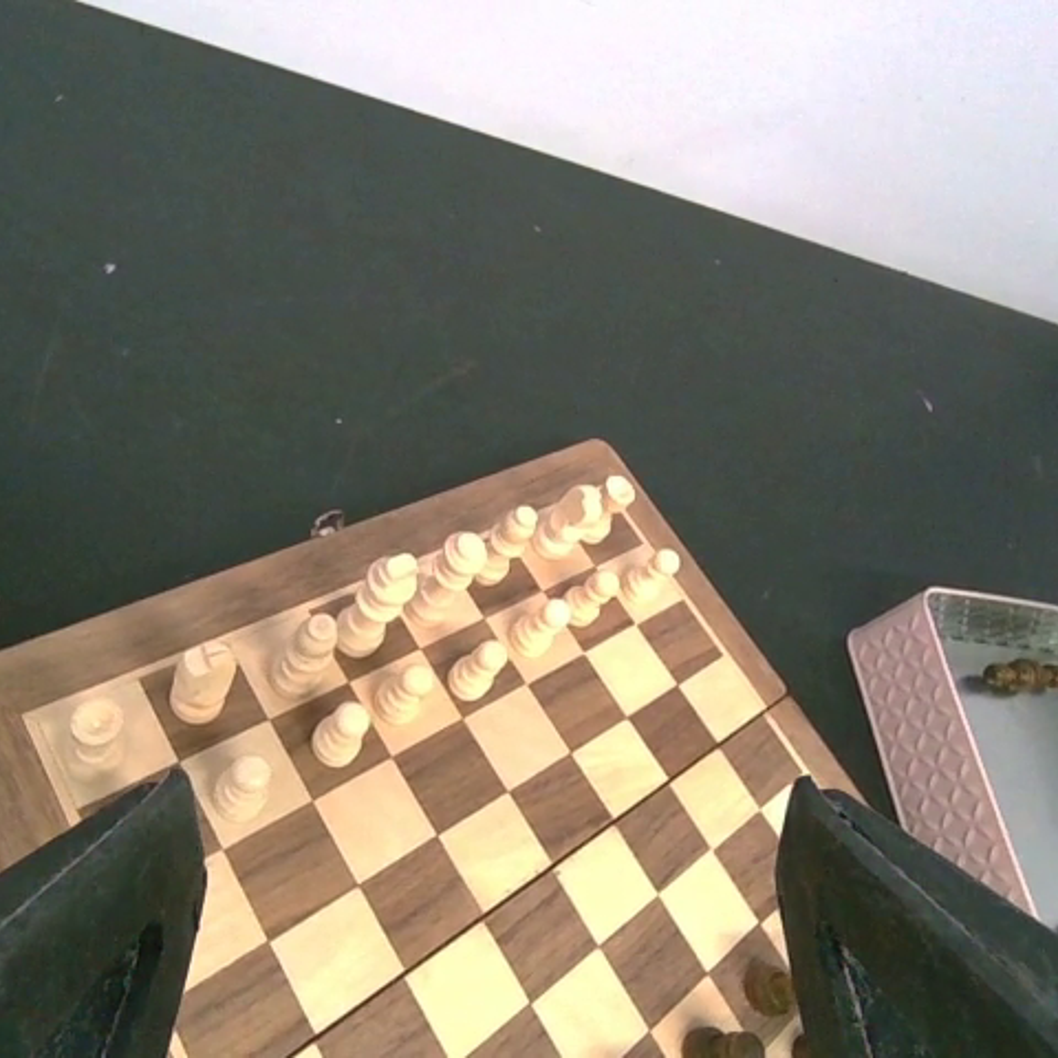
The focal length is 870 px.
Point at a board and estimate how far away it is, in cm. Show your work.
Location: (375, 860)
Opposite edges: (302, 546), (447, 950)
Span in pixels = √((447 − 302)² + (950 − 546)²) = 429 px
Real span ≈ 14.5 cm
Depth = focal length × real span ÷ span in pixels = 870 × 14.5 ÷ 429 = 29.4 cm
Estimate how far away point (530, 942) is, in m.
0.275
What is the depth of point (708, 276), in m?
0.568
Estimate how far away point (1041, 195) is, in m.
0.662
